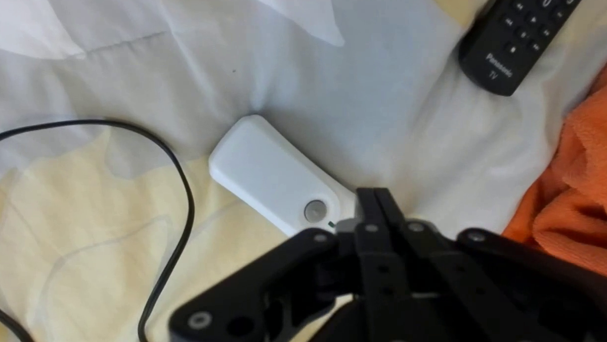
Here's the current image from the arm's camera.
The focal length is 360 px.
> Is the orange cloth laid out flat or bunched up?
The orange cloth is bunched up.
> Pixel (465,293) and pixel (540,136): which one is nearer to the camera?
pixel (465,293)
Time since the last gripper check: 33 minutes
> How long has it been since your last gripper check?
33 minutes.
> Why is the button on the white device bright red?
The button on the white device isn't red; it's grey.
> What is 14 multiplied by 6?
14 multiplied by 6 is 84.
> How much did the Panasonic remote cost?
I can't tell from the photo.
